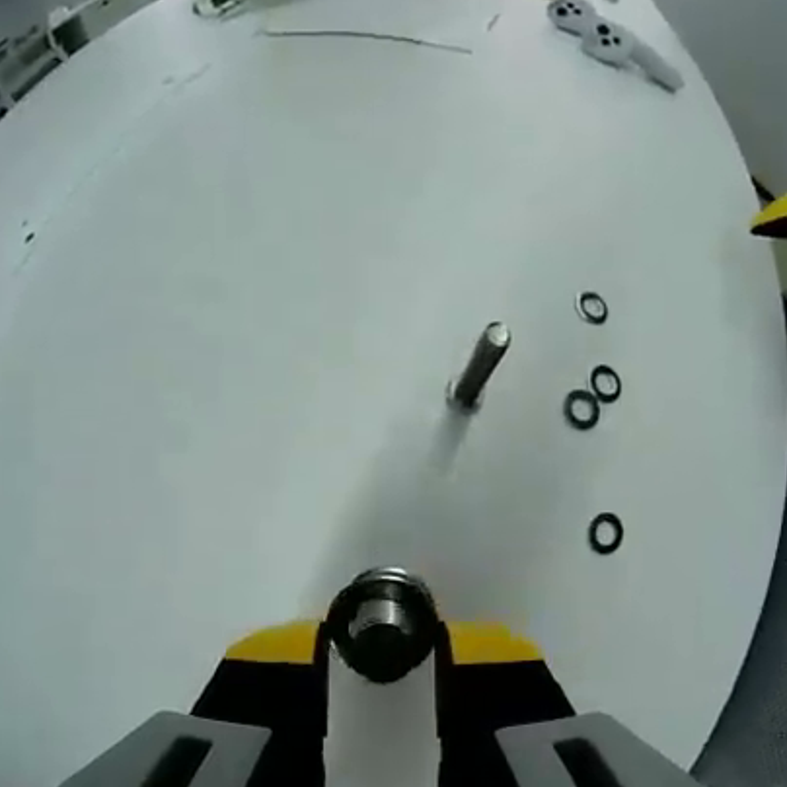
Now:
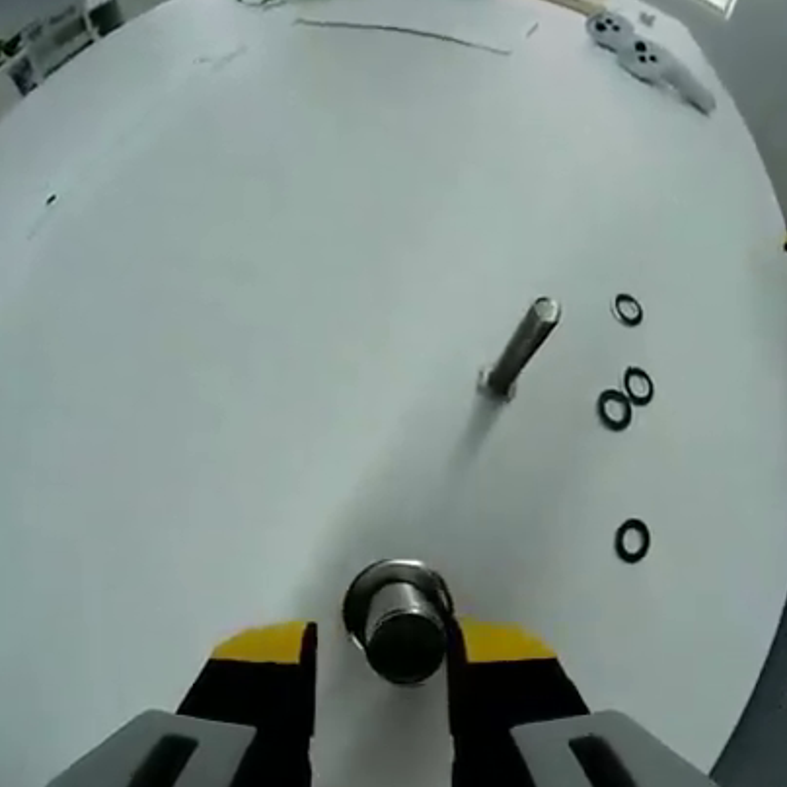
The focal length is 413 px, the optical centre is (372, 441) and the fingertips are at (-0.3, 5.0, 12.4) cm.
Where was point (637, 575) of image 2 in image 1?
[612, 567]
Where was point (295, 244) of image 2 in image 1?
[266, 267]
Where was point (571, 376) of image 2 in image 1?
[537, 380]
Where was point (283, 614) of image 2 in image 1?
[293, 616]
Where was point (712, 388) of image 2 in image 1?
[683, 378]
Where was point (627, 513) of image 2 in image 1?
[599, 507]
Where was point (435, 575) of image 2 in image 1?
[416, 581]
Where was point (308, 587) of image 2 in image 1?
[307, 594]
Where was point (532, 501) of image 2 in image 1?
[506, 503]
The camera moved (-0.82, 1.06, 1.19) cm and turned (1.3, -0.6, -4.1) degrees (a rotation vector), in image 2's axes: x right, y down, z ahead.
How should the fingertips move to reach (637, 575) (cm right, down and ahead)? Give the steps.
Match in image 1: (612, 567)
Lens distortion: too large to triangulate
Estimated depth ≈ 14.7 cm
Right of the camera ≈ 11.7 cm
Down from the camera ≈ 5.9 cm
Offset = (right, down, depth) - fingertips = (11.7, 5.9, 14.7) - (-0.3, 5.0, 12.4) = (12.0, 0.9, 2.3) cm
Would closing now pinch that exact spot? no
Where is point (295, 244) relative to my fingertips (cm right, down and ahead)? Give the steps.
Match in image 1: (266, 267)
Lens distortion: too large to triangulate
Estimated depth ≈ 18.9 cm
Right of the camera ≈ -3.9 cm
Down from the camera ≈ -9.9 cm
Offset = (right, down, depth) - fingertips = (-3.9, -9.9, 18.9) - (-0.3, 5.0, 12.4) = (-3.6, -14.9, 6.5) cm
Would closing now pinch that exact spot? no
